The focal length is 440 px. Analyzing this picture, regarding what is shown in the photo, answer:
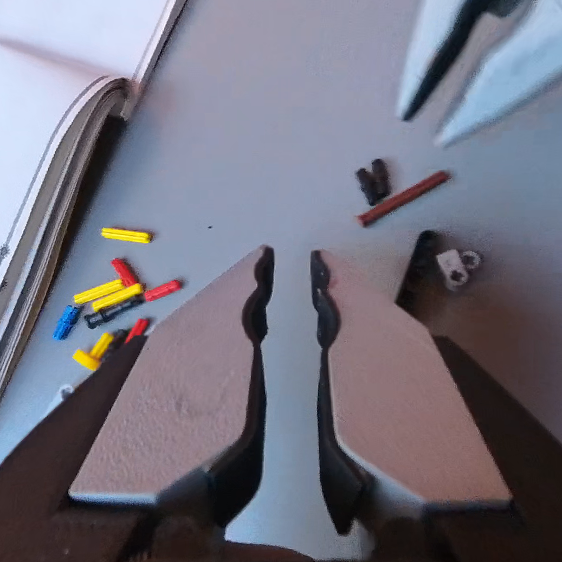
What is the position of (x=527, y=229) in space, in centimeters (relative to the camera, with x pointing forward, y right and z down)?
(16.7, 9.6, -2.0)

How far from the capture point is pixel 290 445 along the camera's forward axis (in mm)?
165

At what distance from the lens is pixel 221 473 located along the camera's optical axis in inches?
2.67

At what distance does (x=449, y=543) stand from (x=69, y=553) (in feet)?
0.166

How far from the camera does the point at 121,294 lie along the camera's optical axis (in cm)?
19.1

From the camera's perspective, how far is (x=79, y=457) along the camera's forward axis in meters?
0.070

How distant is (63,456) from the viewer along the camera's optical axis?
0.230 ft

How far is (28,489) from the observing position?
65 mm

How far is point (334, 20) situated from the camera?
0.694ft

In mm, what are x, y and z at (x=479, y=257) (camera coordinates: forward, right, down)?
(165, 76, -9)

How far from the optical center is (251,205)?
0.195 m

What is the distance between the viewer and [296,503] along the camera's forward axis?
0.520 feet

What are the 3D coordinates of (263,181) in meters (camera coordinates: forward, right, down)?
(0.197, -0.007, -0.044)
